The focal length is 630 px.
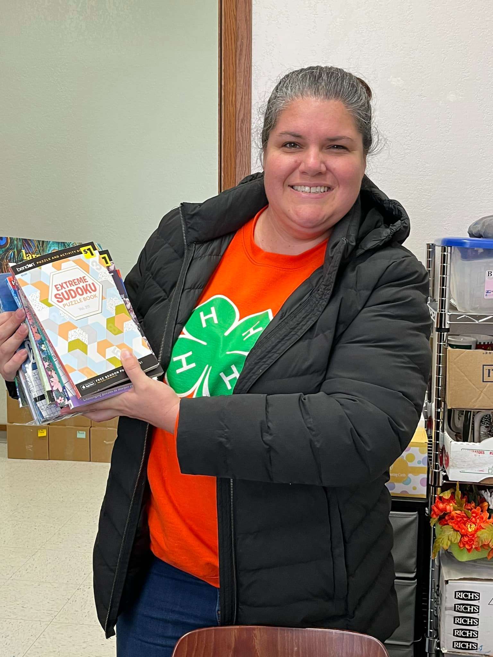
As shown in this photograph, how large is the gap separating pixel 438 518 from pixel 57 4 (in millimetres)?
3452

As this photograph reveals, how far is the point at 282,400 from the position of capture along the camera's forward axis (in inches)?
39.9

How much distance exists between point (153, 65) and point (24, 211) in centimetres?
122

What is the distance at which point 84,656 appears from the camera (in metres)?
2.18

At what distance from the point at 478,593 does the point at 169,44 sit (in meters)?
3.03

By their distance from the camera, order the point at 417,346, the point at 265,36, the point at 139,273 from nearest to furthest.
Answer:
the point at 417,346 → the point at 139,273 → the point at 265,36

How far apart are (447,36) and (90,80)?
7.41 ft

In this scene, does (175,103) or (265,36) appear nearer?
(265,36)

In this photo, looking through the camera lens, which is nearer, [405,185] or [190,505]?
[190,505]

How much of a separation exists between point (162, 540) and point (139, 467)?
145mm

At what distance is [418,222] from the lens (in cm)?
218

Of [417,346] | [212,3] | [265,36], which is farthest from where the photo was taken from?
[212,3]

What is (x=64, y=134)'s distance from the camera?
148 inches

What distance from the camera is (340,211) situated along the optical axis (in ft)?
3.81

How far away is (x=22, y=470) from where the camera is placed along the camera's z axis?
3.95 m

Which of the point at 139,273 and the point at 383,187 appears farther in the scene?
the point at 383,187

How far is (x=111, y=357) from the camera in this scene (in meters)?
1.07

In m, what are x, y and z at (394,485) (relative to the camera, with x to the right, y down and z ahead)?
(0.43, 0.46, 1.84)

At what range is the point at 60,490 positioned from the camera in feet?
12.0

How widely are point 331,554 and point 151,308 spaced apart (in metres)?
0.58

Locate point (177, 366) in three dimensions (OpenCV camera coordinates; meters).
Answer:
(-0.13, 0.07, 1.17)

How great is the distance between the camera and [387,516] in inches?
47.9

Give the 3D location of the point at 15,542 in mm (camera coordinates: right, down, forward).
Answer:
(-1109, 1031, 3016)
